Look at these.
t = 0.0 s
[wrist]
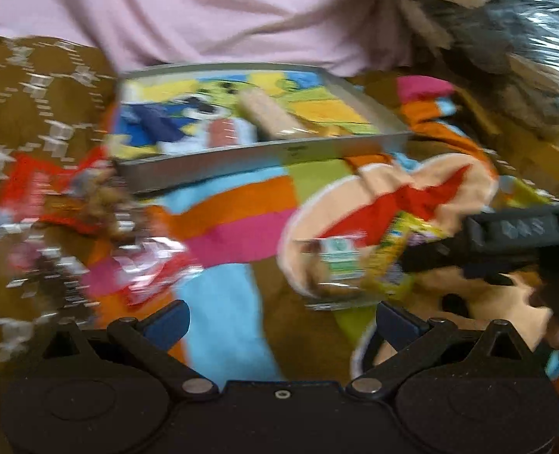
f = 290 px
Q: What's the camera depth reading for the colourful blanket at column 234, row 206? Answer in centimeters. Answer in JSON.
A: {"answer_cm": 25.3}
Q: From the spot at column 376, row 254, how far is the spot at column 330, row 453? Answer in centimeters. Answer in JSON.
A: {"answer_cm": 24.3}
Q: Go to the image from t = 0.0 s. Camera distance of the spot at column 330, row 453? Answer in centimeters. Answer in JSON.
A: {"answer_cm": 4.0}
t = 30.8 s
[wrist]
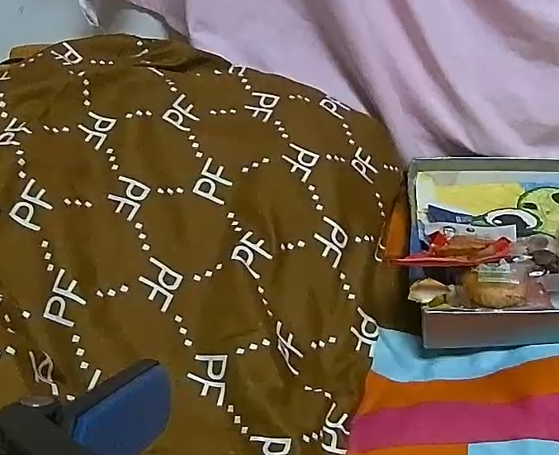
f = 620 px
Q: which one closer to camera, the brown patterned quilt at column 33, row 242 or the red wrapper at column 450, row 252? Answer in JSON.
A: {"answer": "brown patterned quilt"}
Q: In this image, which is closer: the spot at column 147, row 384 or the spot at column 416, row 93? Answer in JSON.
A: {"answer": "spot at column 147, row 384"}
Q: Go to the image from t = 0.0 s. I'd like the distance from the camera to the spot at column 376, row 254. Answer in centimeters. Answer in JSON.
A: {"answer_cm": 26.7}
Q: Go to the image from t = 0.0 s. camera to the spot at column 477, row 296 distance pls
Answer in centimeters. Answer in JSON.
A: {"answer_cm": 22.1}
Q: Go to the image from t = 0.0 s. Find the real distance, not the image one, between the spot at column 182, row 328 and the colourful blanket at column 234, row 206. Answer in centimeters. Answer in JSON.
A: {"answer_cm": 14.6}
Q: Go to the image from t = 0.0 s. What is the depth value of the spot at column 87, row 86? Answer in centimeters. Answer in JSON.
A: {"answer_cm": 24.3}
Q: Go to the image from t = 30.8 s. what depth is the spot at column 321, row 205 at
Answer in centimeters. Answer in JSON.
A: {"answer_cm": 47.2}
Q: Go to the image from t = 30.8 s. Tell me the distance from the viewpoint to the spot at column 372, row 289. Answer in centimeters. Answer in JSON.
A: {"answer_cm": 47.0}
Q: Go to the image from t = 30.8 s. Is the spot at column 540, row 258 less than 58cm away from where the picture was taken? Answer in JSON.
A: {"answer": true}
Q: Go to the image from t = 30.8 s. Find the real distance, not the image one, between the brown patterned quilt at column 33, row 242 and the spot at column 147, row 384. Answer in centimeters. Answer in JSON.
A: {"answer_cm": 29.2}
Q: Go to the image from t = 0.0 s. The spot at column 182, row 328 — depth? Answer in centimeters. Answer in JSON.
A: {"answer_cm": 12.3}
